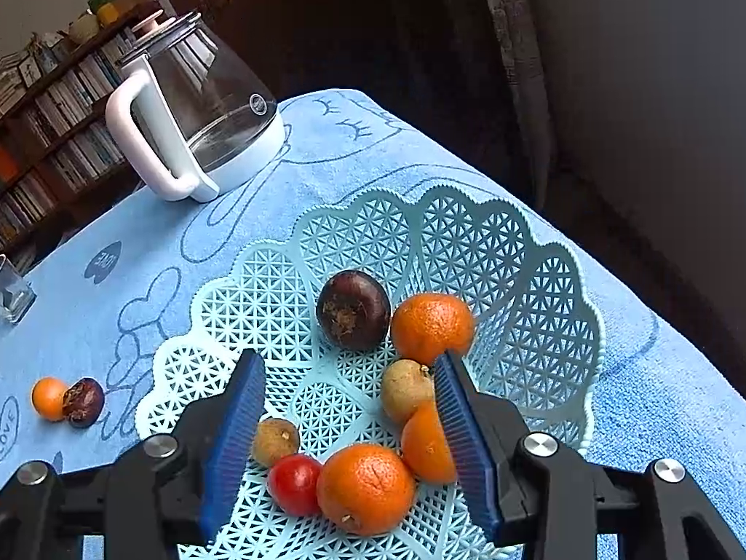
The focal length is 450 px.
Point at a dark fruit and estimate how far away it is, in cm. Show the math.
Location: (353, 309)
Edge pixels: (344, 349), (362, 271)
Apparent span = sqrt((362 - 344)^2 + (349 - 271)^2) = 80 px
Actual span: about 4.2 cm
Distance = focal length * actual span / apparent span = 450 * 4.2 / 80 = 23.6 cm
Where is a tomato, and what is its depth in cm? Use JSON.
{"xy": [295, 483], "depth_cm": 17.1}
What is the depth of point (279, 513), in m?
0.177
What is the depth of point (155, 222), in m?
0.487
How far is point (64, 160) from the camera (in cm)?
170.1
